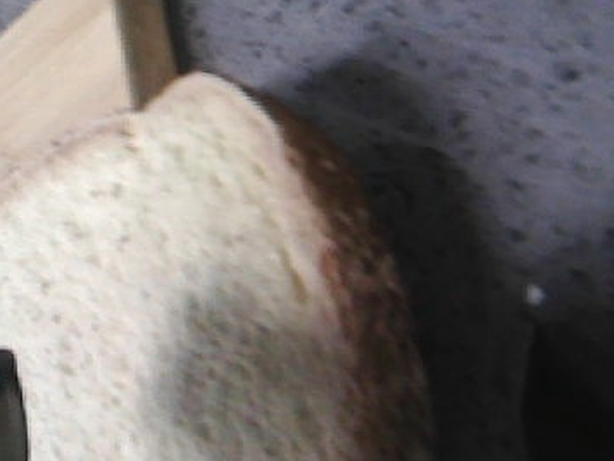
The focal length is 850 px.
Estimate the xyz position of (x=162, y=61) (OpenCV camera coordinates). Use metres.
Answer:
(-0.034, -0.039, 0.195)

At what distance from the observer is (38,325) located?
0.537 ft

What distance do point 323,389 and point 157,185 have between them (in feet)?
0.162

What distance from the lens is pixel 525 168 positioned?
0.460 ft

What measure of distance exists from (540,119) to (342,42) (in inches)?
1.85

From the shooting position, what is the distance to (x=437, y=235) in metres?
0.149

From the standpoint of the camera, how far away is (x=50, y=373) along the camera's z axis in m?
0.159

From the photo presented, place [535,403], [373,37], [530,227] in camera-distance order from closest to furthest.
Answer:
[535,403]
[530,227]
[373,37]

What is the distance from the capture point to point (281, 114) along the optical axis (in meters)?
0.137

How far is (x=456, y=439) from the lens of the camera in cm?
14.2

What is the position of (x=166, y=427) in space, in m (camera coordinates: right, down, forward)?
(-0.023, 0.031, 0.138)

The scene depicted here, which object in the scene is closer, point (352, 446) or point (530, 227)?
point (352, 446)

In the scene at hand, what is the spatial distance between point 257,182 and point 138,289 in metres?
0.031

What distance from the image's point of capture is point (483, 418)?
0.458ft

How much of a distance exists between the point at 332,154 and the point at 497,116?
0.030 meters

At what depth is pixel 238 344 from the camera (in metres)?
0.131

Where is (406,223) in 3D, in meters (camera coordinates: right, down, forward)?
(0.018, -0.001, 0.153)

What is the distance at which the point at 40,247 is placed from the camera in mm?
167

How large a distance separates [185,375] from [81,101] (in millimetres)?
88

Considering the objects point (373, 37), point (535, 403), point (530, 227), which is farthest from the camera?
point (373, 37)

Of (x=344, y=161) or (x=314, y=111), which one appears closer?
(x=344, y=161)

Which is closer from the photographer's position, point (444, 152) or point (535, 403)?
point (535, 403)

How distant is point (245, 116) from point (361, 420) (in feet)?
0.167
